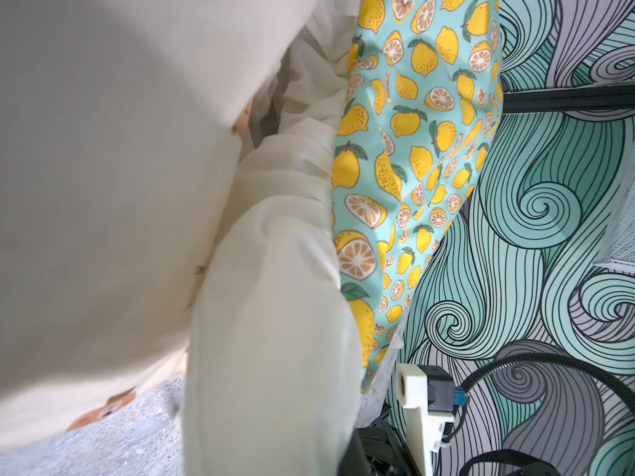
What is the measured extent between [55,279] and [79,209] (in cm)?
1.9

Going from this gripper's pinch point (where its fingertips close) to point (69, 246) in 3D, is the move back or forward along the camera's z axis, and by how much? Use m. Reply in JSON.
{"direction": "back", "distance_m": 0.025}

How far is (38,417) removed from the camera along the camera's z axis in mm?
93

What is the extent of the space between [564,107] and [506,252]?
0.290 meters

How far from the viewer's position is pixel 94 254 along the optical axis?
0.073 metres

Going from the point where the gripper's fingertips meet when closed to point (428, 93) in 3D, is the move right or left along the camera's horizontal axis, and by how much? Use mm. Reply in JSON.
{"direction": "right", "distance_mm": 75}

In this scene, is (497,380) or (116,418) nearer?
(116,418)

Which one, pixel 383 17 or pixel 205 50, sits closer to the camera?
pixel 205 50

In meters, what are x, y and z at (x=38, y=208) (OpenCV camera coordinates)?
(-0.066, -0.007, 0.064)

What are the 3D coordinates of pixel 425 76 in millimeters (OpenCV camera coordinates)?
(74, -104, 184)

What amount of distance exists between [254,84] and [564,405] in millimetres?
716

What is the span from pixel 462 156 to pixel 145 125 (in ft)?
0.730

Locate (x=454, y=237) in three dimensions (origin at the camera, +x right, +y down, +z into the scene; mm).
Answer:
(326, -2, 630)

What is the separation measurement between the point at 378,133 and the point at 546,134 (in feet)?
2.006

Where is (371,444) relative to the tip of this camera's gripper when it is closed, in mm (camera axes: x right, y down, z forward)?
(51, 134, 158)

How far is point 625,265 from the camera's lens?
0.449 m

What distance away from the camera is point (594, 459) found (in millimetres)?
458

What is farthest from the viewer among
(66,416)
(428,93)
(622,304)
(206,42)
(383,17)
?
(622,304)

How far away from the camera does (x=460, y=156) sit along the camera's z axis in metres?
0.217

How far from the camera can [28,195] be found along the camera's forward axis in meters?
0.062

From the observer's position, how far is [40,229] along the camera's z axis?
65mm

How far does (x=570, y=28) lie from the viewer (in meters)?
0.449

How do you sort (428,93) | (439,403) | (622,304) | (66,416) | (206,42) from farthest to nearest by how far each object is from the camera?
(622,304)
(439,403)
(428,93)
(66,416)
(206,42)

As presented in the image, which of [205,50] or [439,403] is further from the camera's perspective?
[439,403]

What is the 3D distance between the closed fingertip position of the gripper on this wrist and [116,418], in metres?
0.156

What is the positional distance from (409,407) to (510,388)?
45.2 centimetres

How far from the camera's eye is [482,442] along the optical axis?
1.825 feet
